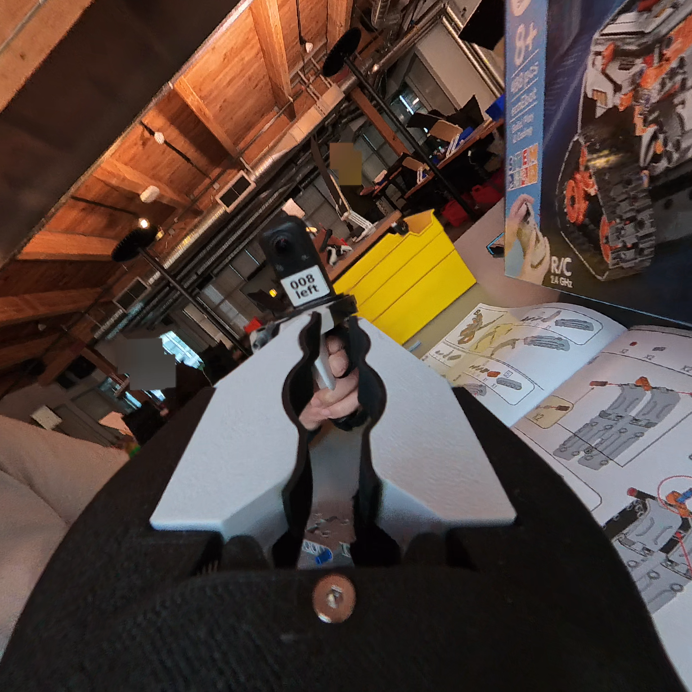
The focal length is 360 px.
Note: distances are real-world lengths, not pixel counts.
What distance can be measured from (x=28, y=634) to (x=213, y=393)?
5.2cm

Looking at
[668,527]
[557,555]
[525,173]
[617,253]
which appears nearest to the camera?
[557,555]

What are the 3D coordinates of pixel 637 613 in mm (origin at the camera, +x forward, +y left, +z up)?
(53, -42, -38)

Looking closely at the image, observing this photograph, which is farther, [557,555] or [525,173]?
[525,173]

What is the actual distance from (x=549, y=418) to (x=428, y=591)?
0.551 feet

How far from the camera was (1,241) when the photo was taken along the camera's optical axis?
2.58 m

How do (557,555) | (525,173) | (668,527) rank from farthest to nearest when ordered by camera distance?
(525,173), (668,527), (557,555)

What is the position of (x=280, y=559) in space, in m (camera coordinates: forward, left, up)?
(0.229, 0.042, -0.135)

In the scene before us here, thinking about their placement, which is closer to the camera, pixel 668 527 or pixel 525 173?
pixel 668 527

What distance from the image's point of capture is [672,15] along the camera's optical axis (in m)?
0.13

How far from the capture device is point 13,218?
2.55 m

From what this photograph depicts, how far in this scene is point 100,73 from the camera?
237.7 centimetres

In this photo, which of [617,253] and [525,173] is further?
[525,173]

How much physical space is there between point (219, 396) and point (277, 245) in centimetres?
26.1

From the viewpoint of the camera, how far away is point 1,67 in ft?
7.54

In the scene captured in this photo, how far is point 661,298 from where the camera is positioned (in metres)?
0.15

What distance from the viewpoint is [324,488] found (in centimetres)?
32.6

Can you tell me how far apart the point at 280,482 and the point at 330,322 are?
0.19 m

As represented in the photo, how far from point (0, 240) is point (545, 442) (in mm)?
3625

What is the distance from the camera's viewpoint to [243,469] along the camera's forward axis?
7.3 cm

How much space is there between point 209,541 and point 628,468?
159mm

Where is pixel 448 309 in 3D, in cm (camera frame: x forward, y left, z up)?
(44.6, -12.5, 4.5)

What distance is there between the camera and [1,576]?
0.814 ft
